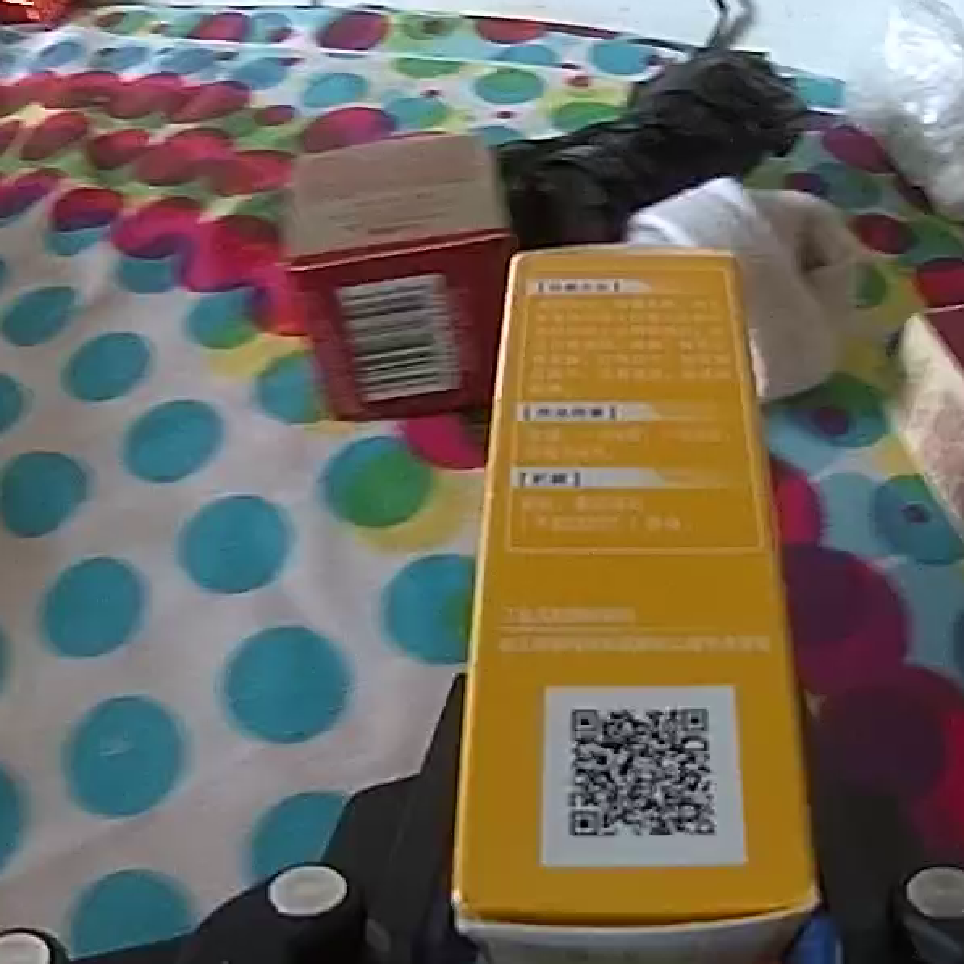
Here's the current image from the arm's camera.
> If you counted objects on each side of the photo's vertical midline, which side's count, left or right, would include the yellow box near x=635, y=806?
right
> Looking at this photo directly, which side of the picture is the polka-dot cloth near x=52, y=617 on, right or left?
left
